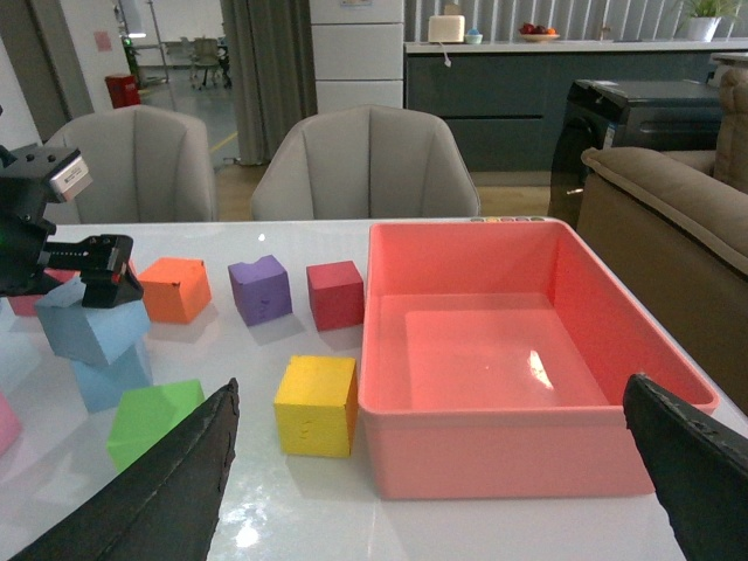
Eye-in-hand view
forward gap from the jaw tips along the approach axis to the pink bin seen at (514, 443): 14.8 centimeters
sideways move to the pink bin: right 8.9 centimeters
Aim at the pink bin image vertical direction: down
